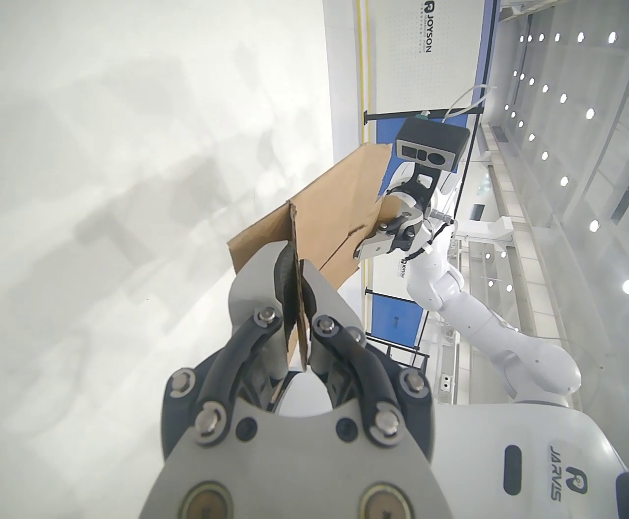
<question>Find the depth of the cardboard near (x=315, y=221). No need to be exact. Spell it out.</question>
<answer>Sixteen centimetres.</answer>
<question>Figure out the depth difference between pixel (x=485, y=277) and the closer pixel (x=187, y=191)
No need to be exact. Spell it out.</question>
<answer>Five hundred five centimetres.</answer>
<question>If I'm looking through this camera, how far away is pixel (x=467, y=85)? No need to be exact. Spell it out.</question>
<answer>Two hundred eight centimetres.</answer>
